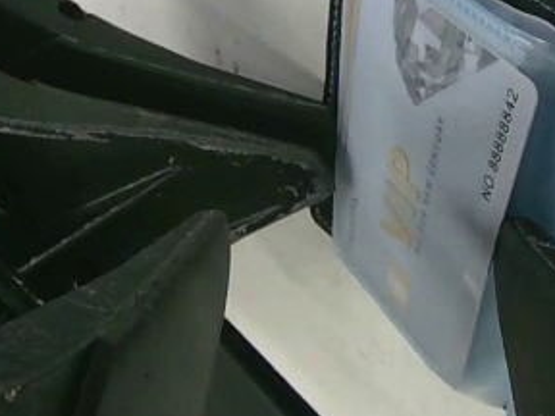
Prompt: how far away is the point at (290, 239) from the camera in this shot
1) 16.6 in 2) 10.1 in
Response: 2

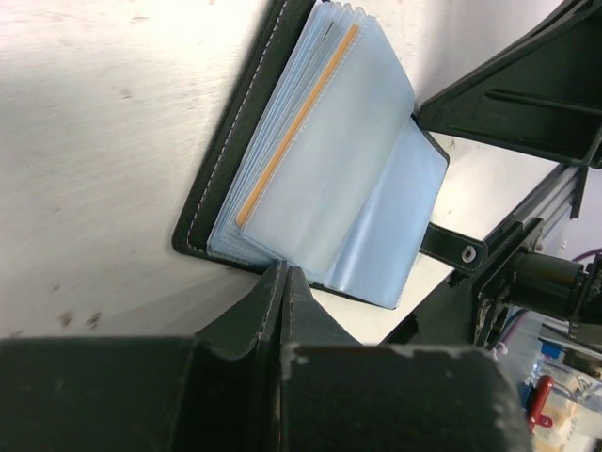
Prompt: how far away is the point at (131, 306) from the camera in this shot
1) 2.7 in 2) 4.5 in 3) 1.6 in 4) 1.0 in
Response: 2

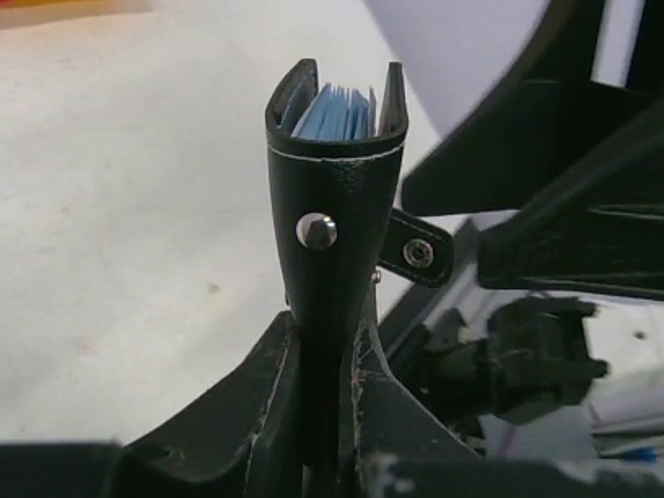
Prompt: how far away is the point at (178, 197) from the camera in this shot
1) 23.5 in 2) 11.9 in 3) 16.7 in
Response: 3

